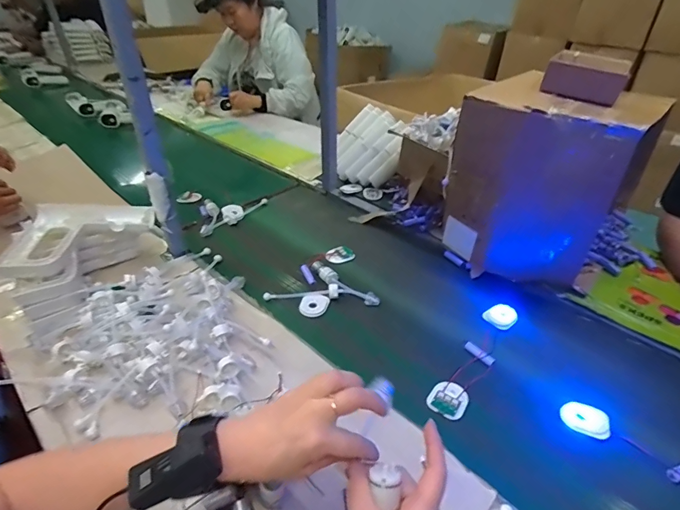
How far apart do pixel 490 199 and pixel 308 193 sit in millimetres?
512

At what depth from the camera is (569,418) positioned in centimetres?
55.7

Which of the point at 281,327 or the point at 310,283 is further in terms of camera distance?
the point at 310,283

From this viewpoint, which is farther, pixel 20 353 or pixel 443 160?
pixel 443 160

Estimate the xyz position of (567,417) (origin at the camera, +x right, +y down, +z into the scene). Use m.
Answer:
(0.312, 0.223, 0.558)

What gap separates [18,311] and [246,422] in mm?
571

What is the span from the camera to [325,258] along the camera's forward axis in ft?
2.785

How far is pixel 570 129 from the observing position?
648 millimetres

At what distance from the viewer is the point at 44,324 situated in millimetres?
664

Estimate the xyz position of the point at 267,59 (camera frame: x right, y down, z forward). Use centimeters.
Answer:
(-29.4, -78.9, 164.2)

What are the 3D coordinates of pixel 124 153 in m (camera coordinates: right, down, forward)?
(-0.899, -0.421, 1.696)

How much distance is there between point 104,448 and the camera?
0.364 m

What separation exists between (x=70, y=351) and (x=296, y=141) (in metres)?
1.108

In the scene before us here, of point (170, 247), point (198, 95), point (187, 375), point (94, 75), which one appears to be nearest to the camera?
point (187, 375)

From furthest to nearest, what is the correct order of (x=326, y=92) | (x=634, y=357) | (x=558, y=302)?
1. (x=326, y=92)
2. (x=558, y=302)
3. (x=634, y=357)

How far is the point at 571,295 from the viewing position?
0.766 m

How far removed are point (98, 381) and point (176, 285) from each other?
195 millimetres

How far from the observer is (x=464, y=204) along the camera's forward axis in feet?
2.653

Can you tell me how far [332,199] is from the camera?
108.3cm

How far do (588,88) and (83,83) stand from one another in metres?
2.381

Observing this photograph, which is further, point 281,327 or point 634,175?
point 634,175

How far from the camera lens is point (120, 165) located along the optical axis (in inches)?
72.12

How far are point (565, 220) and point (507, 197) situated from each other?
0.105 m
